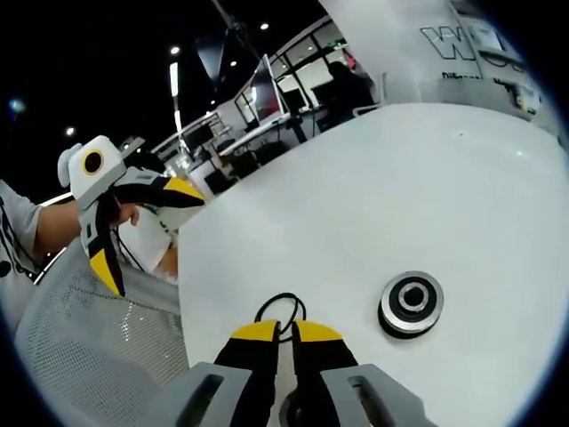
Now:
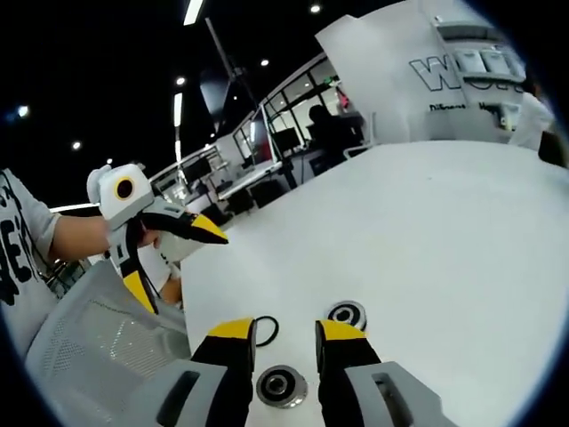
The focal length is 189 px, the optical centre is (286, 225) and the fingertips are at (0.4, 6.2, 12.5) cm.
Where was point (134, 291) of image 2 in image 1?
[99, 272]
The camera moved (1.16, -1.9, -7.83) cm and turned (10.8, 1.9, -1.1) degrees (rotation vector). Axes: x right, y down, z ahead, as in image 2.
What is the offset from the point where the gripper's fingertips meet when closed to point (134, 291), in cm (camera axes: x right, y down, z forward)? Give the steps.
Same point in image 1: (99, 272)
Lens distortion: too large to triangulate
Depth ~ 13.4 cm
Right of the camera ~ -15.1 cm
Down from the camera ~ 6.5 cm
From the fingertips = (right, down, depth) - fingertips = (-15.1, 6.5, 13.4) - (0.4, 6.2, 12.5) = (-15.5, 0.3, 0.9) cm
Between the fingers? no
